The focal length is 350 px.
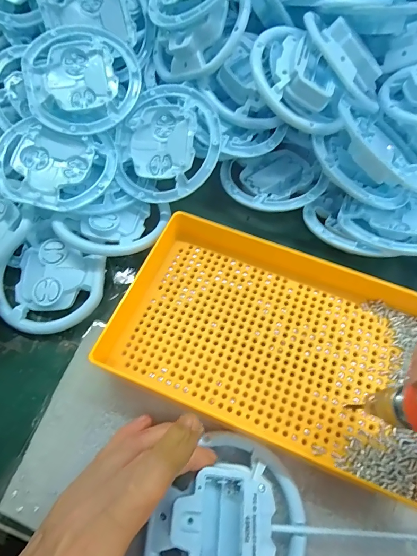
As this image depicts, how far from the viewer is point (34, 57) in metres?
0.33

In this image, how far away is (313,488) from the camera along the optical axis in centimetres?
24.5

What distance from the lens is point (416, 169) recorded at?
0.31 metres

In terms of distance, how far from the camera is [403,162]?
316 millimetres

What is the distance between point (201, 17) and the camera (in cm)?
29.8

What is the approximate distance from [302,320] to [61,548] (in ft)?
0.70

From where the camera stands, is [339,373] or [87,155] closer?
[339,373]

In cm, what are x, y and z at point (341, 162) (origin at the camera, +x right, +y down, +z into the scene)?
(12.0, -10.5, 31.8)

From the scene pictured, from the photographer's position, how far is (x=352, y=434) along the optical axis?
0.25m

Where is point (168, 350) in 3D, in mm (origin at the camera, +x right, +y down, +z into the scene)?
(-31, 57, 275)

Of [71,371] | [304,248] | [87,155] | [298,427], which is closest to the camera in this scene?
[298,427]

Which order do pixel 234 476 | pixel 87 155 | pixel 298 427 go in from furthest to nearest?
pixel 87 155, pixel 298 427, pixel 234 476

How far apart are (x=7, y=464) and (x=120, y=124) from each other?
0.30m

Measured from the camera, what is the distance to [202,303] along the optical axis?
296 mm

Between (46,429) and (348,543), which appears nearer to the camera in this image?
(348,543)

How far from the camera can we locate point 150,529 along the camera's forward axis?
21.9cm

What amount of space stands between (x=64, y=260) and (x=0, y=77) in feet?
0.62

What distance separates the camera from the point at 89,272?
30.5cm

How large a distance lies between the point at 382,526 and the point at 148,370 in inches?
7.52

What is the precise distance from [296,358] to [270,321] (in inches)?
1.41

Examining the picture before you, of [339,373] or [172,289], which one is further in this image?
[172,289]

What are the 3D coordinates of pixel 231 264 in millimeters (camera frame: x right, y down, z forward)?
(21, -12, 317)

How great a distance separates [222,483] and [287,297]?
0.15 metres
